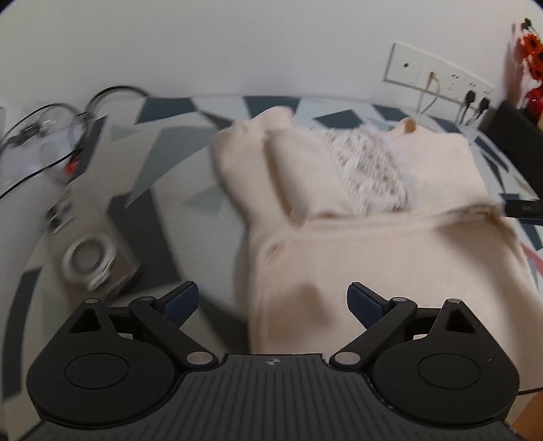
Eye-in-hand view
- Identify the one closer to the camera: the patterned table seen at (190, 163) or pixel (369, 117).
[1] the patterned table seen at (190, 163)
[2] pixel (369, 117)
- [1]
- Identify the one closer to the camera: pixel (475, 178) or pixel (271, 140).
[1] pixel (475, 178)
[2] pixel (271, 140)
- [2]
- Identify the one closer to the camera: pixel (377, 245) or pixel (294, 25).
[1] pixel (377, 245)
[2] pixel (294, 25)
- [1]
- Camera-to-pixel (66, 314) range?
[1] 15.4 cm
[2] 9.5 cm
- [1]
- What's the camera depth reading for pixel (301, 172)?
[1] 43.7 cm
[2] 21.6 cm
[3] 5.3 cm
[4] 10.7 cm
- [2]
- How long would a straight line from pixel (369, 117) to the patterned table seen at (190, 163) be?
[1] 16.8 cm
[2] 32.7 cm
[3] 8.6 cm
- [2]
